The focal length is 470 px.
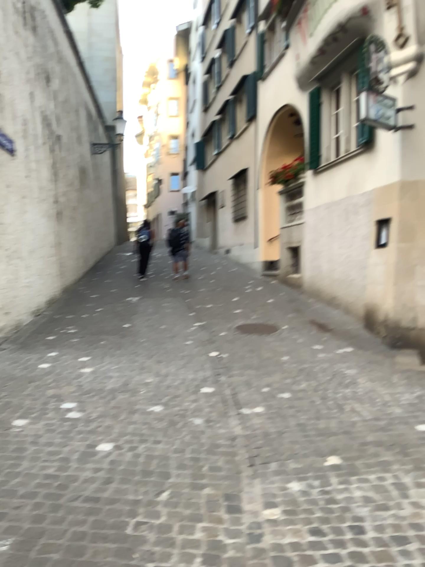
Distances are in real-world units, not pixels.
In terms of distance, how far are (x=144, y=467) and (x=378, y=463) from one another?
1502 mm

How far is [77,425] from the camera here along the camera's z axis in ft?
11.5

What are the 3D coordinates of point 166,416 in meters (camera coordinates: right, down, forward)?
(-0.37, 1.14, 3.85)

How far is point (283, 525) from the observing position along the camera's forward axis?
2346 millimetres

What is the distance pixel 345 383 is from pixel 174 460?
2.45m

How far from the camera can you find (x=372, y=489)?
2.68 metres

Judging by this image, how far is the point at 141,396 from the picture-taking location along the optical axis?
14.2ft

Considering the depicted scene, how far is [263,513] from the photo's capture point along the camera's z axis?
2441mm

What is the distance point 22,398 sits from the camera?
400cm

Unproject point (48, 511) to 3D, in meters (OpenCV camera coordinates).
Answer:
(-0.82, 1.18, 2.36)

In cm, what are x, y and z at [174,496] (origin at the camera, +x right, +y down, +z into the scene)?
(-20, 121, 259)

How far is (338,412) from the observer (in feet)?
13.1

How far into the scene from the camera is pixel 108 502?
97.7 inches

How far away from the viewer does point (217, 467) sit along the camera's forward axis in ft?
9.71
